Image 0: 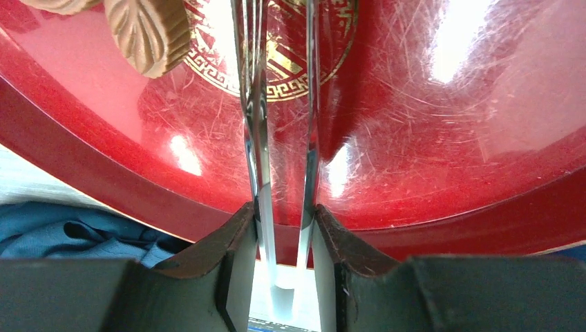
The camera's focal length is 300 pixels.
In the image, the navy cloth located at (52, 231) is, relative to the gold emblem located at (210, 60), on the left.
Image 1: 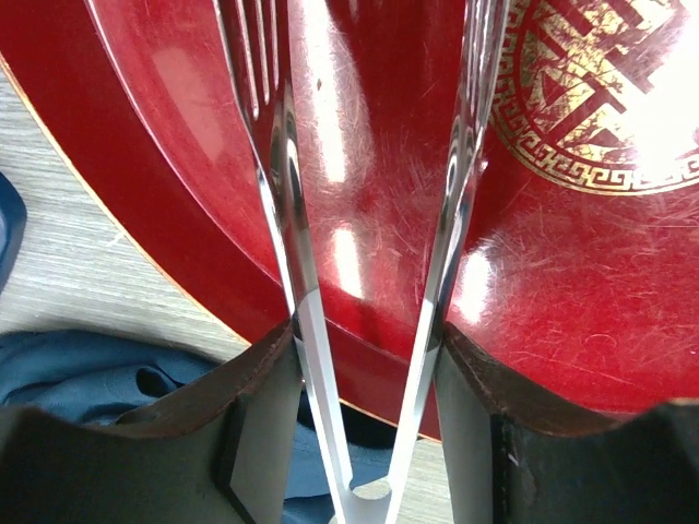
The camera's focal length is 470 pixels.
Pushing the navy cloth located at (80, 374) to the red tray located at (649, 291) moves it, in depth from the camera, closer
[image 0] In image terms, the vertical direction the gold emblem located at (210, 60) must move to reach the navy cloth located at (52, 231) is down.
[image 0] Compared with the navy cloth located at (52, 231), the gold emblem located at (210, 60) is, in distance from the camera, closer.
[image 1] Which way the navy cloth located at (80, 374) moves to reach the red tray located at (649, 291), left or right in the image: right.
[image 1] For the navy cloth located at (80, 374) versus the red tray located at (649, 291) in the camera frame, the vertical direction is down.
